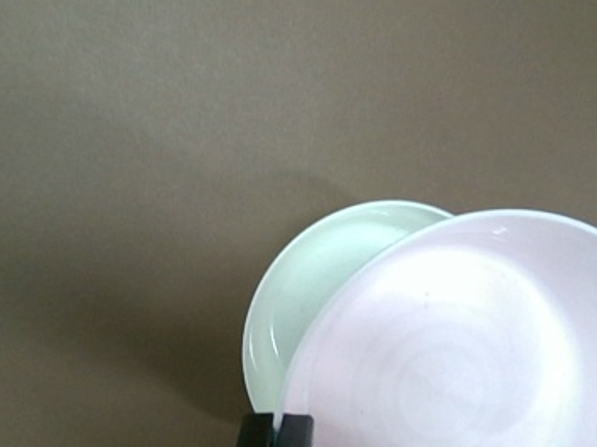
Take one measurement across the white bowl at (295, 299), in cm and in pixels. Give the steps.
Actual size ~ 10.3 cm
Edges: (243, 372), (395, 201)
Size in pixels = sqrt((395 - 243)**2 + (372 - 201)**2) = 229 px
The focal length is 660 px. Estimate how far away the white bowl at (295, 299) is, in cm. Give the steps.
Distance from the camera = focal length * actual size / size in pixels = 660 * 10.3 / 229 = 29.7 cm
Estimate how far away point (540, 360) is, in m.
0.20
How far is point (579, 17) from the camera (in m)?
0.31
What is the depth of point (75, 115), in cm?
27.4
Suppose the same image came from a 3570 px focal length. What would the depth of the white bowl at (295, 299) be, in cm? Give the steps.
Distance from the camera = focal length * actual size / size in pixels = 3570 * 10.3 / 229 = 160.6 cm
